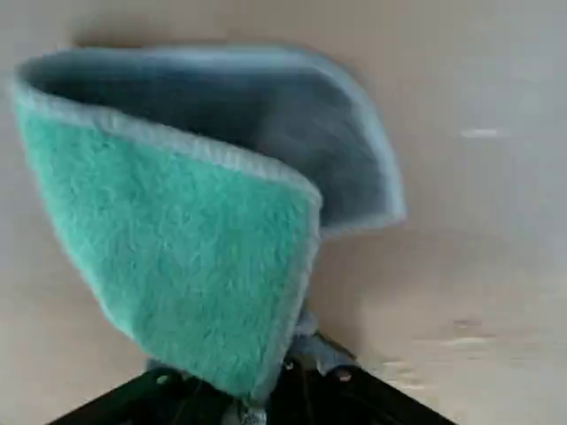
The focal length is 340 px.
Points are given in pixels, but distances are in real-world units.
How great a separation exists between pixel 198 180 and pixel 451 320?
139 mm

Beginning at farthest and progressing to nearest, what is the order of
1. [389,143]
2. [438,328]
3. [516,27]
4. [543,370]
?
[543,370] → [438,328] → [389,143] → [516,27]

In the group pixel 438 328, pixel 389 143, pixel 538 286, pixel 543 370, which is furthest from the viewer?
pixel 543 370

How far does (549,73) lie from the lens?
0.291ft

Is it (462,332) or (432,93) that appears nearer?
(432,93)

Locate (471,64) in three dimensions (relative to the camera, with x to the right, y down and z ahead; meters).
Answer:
(0.049, -0.039, 0.088)

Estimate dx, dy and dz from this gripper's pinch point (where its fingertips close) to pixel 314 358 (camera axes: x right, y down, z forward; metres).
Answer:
(0.022, 0.012, 0.001)

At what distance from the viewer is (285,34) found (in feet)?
0.283

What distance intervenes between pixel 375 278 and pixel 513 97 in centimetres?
8.3

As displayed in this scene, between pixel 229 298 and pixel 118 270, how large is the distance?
0.033m

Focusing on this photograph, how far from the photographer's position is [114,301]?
0.333 feet

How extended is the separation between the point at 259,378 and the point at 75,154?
3.15 inches

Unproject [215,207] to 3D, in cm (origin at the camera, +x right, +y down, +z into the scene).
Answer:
(-1.8, -0.2, 9.1)

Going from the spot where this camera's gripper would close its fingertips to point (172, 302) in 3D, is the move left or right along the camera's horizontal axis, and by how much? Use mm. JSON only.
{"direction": "left", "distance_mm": 25}

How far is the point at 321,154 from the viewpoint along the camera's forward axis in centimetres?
10.9

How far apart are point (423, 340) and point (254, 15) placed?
0.166 meters

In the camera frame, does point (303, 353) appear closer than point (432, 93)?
No

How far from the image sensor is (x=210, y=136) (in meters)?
0.106

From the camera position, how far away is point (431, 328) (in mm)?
168

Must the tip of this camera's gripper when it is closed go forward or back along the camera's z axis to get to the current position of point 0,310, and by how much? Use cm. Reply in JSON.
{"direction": "forward", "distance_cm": 2.5}

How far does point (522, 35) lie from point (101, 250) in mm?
124

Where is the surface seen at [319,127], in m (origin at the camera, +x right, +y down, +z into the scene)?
(0.010, -0.026, 0.103)

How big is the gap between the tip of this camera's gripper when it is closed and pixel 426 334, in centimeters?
8.2

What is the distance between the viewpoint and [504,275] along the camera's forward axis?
5.54 inches

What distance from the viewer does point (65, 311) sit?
178 millimetres

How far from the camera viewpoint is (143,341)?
0.104 metres

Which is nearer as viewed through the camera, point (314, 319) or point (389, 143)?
point (389, 143)
